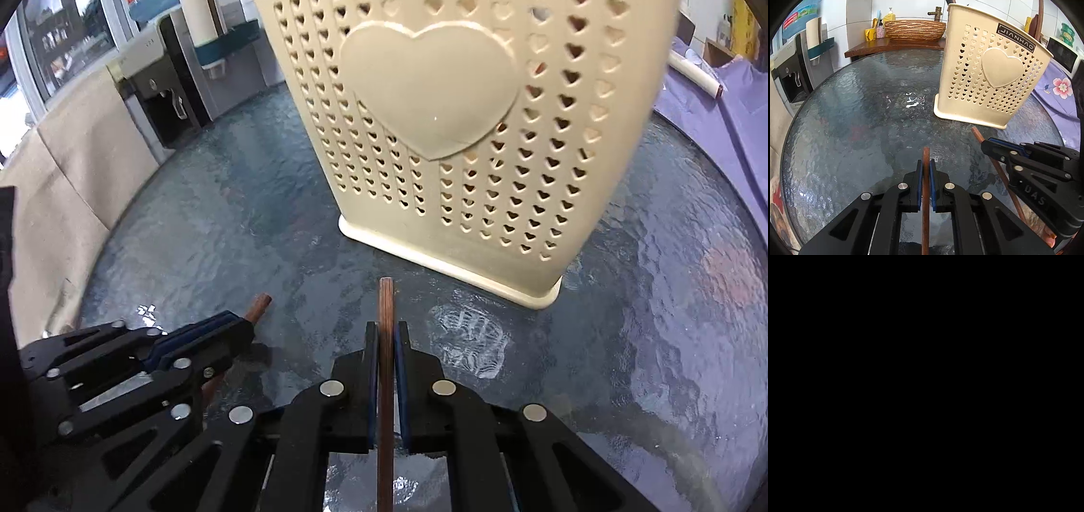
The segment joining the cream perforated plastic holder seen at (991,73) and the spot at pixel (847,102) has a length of 24 cm.
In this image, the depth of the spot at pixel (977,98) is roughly 15 cm.
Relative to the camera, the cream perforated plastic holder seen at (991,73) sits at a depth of 11 cm.
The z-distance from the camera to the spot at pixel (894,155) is 14 cm.
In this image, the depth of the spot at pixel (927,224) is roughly 9 cm.
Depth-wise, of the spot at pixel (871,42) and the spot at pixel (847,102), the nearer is the spot at pixel (847,102).
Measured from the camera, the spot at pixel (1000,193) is 12 cm away.
